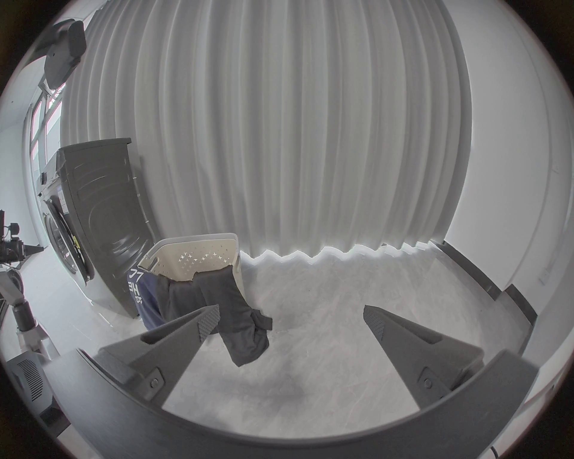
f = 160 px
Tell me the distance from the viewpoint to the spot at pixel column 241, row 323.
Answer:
roughly 48.3 centimetres
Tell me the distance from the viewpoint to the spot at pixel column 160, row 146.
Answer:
roughly 69.1 centimetres
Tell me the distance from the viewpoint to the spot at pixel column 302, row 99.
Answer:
roughly 61.8 centimetres
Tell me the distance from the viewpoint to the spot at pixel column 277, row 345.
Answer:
roughly 53.3 centimetres
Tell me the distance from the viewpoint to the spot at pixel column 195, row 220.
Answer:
roughly 90.1 centimetres
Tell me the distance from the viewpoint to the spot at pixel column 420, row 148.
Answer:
roughly 71.4 centimetres
